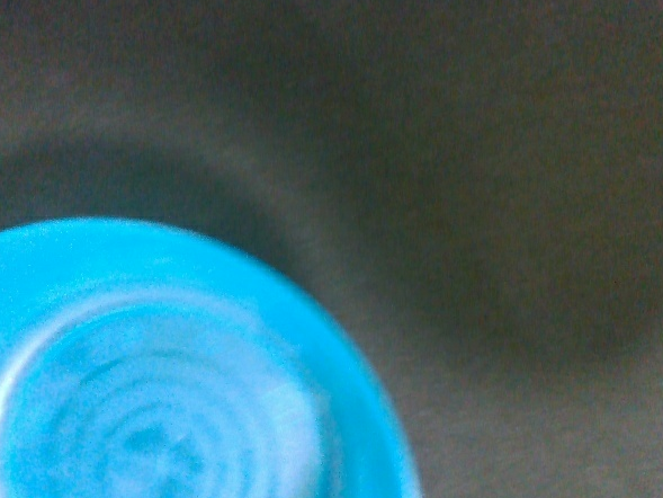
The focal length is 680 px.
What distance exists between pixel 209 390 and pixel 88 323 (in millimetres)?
35

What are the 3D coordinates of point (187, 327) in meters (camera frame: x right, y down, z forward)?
(-0.037, 0.020, 0.174)

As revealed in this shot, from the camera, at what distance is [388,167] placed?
17.5cm

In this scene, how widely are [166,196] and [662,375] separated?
132 mm

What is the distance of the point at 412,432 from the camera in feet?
0.561

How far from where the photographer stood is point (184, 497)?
173mm

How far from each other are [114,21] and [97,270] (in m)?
0.066

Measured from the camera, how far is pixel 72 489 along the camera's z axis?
0.567 feet

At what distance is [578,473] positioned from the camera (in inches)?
6.66

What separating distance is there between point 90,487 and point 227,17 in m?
0.124

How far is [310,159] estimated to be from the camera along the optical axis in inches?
6.91

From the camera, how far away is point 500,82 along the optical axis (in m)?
0.174

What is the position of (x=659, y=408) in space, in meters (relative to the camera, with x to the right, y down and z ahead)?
(0.080, 0.039, 0.170)

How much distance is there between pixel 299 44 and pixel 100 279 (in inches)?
3.03

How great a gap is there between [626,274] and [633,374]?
25 mm

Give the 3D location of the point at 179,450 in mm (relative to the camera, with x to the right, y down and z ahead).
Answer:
(-38, 51, 173)

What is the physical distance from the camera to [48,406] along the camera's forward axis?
0.571 feet

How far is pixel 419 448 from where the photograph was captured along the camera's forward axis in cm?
17.1
